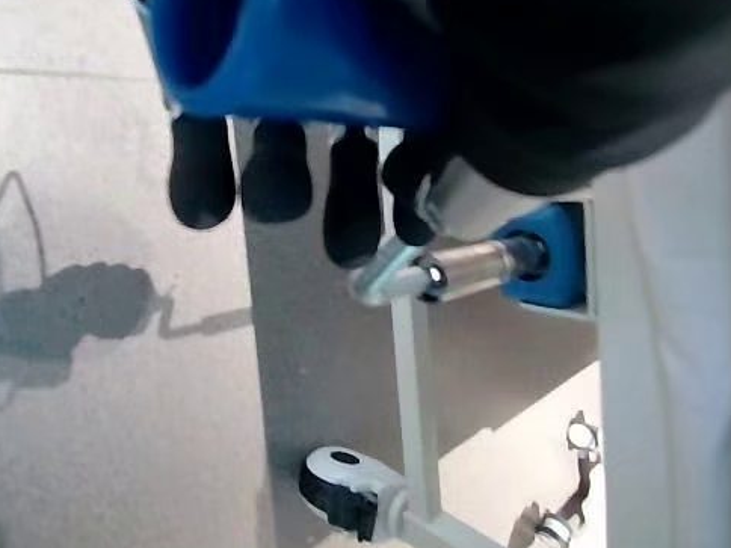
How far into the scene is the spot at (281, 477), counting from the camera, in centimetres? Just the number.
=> 60.2
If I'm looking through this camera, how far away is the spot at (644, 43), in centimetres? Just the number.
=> 5.5
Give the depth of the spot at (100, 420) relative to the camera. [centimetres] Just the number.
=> 46.6
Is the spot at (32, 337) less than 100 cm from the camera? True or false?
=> True
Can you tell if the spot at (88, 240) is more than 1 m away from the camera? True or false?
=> False
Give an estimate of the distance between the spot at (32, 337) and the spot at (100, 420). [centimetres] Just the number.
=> 10.6
